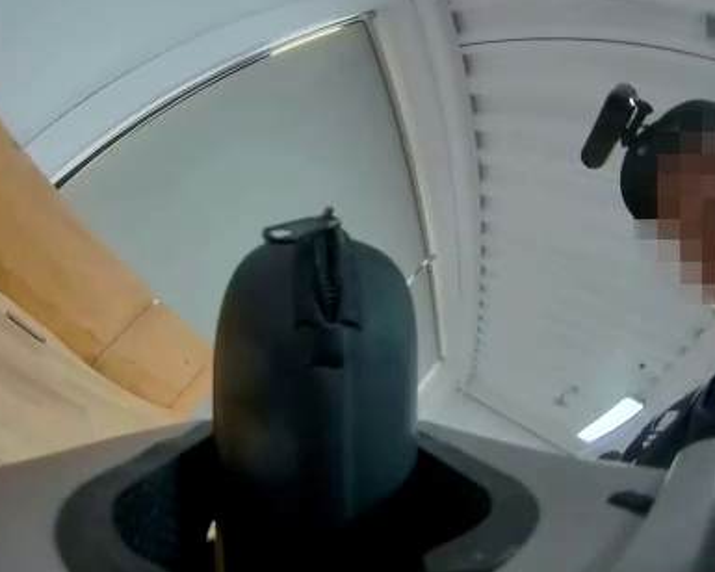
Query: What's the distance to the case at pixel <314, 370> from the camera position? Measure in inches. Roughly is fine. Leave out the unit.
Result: 3
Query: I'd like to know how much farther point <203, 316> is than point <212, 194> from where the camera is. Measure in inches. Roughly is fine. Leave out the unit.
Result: 5
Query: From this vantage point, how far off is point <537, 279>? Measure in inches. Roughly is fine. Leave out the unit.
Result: 89
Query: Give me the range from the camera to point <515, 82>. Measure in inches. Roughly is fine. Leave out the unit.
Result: 52
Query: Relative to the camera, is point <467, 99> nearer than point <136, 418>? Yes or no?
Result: no
